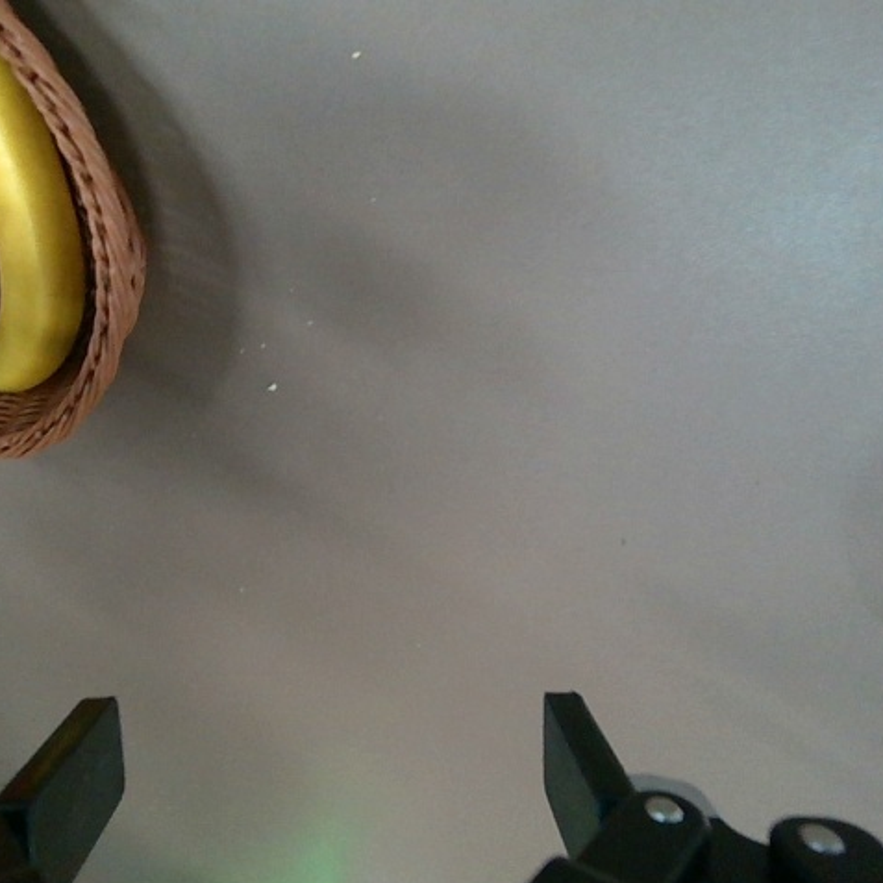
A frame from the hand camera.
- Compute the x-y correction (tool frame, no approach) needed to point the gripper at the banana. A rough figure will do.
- 17 cm to the left, 19 cm up
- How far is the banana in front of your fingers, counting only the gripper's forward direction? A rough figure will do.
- 21 cm
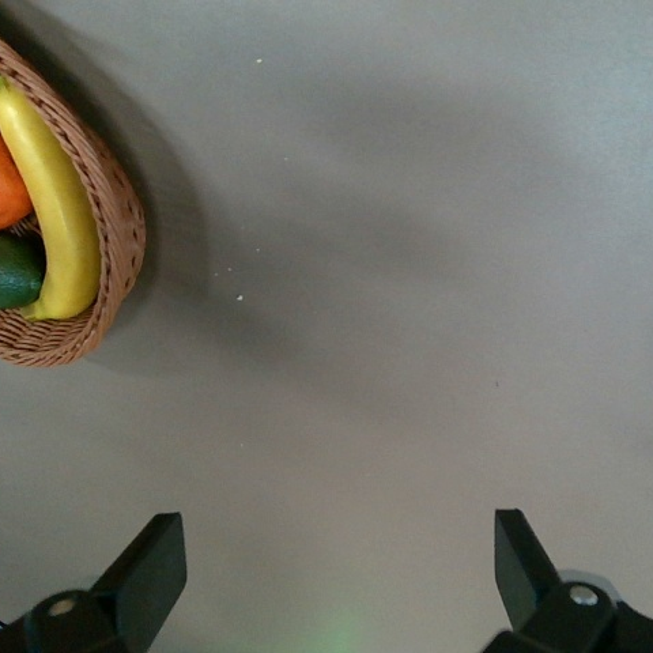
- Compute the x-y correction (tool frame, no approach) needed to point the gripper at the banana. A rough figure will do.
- 22 cm to the left, 12 cm up
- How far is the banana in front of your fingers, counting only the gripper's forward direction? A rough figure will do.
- 24 cm
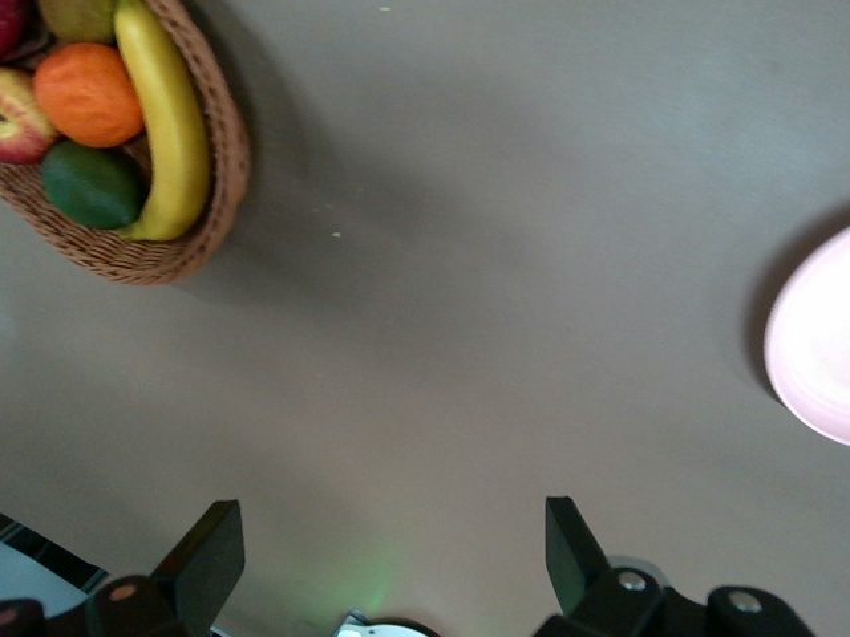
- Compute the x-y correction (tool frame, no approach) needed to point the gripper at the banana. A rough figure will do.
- 19 cm to the left, 23 cm up
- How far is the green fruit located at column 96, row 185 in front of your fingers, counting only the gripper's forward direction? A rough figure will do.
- 27 cm
